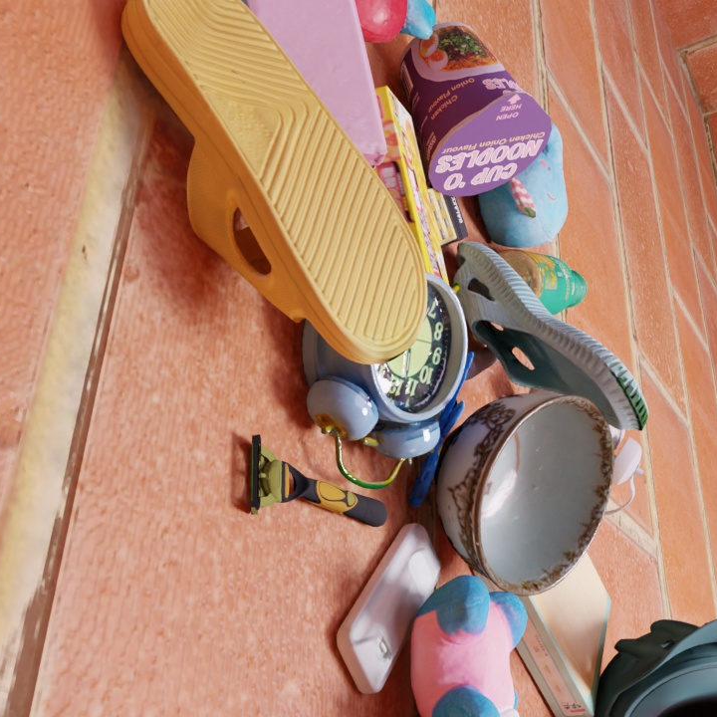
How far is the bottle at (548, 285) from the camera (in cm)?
100.3
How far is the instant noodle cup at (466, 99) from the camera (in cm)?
83.9
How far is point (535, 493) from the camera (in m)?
0.672
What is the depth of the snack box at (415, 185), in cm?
71.3
